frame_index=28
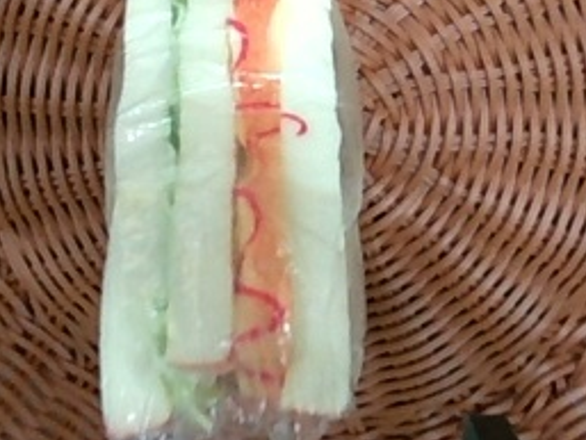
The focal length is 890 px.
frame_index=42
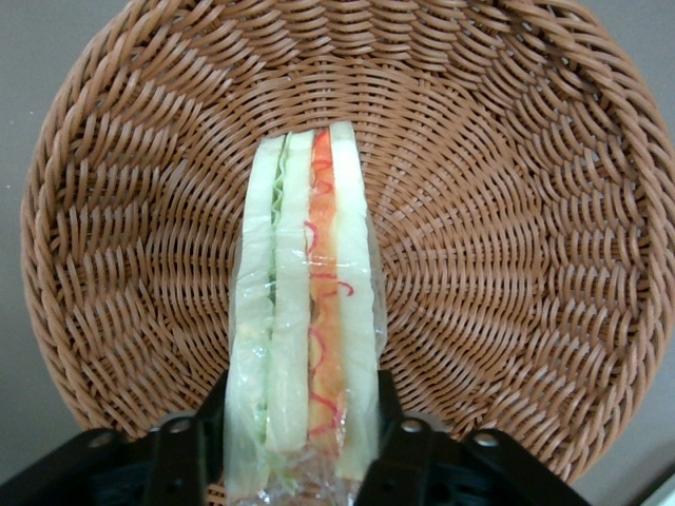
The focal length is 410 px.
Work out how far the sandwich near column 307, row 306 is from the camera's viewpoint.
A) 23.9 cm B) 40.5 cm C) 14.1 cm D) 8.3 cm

C) 14.1 cm

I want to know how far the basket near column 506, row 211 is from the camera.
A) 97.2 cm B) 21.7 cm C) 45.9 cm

B) 21.7 cm

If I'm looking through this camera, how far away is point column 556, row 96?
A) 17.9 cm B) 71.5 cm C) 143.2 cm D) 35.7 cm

A) 17.9 cm

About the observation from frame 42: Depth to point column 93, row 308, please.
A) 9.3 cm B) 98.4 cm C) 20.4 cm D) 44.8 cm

C) 20.4 cm

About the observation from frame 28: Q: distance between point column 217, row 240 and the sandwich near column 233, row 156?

1.7 cm

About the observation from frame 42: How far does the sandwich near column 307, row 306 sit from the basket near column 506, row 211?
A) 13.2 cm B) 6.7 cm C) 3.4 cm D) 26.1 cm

A) 13.2 cm

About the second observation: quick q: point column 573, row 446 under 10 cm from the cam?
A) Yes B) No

B) No

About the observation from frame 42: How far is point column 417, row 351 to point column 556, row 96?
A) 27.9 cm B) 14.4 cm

B) 14.4 cm

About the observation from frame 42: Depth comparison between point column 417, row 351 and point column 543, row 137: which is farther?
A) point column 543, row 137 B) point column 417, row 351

B) point column 417, row 351

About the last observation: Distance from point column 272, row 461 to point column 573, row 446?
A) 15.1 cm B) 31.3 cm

A) 15.1 cm

